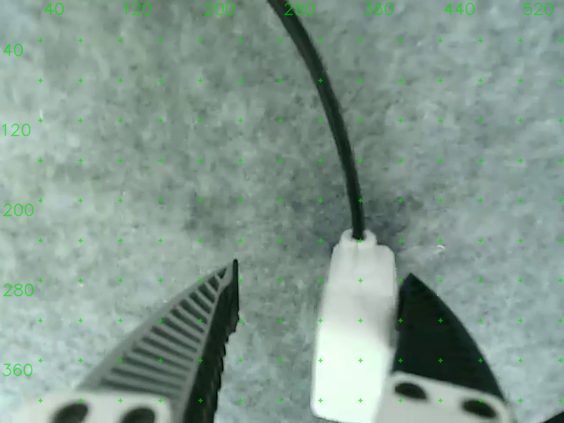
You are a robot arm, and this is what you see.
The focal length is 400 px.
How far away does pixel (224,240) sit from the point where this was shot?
About 11.2 cm

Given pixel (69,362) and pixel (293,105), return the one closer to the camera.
Pixel (293,105)

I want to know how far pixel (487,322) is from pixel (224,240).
About 8.7 cm

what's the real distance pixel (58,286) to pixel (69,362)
About 3.1 cm

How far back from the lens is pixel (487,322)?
About 12.7 cm

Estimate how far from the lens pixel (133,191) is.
About 10.6 cm

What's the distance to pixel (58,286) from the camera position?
About 11.9 cm

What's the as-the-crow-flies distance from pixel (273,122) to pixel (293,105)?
About 0.6 cm

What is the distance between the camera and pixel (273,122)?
About 9.7 cm

